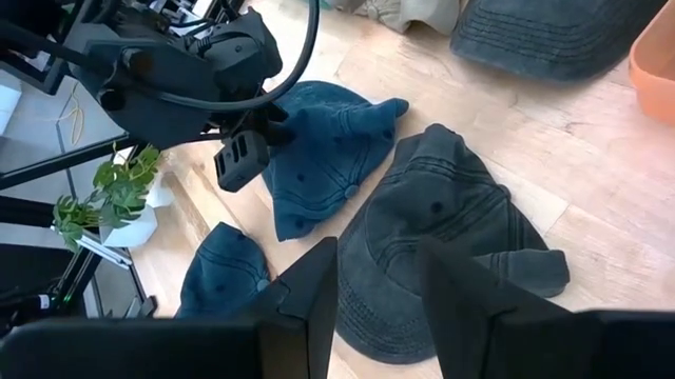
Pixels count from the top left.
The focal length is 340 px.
If I poke the right side of the blue hat at pixel <317, 170>, as seen in the image, does it move closer to the dark grey hat at pixel <439, 199>?
Options: yes | no
no
Cutting away the image from the bottom up, is the blue hat at pixel <317, 170> gone before the cap at pixel <552, 40>?
Options: no | yes
yes
For the longest reach from an image edge to the cap at pixel <552, 40>, should the arm enter from the right or left edge?
Options: right | left
left
In a selfie-style mirrored version of this photo, is the dark grey hat at pixel <439, 199> on the left side?
Options: no | yes
yes
From the wrist camera's view, which side of the cap at pixel <552, 40> faces toward the gripper: right or left?
Options: left | right
left
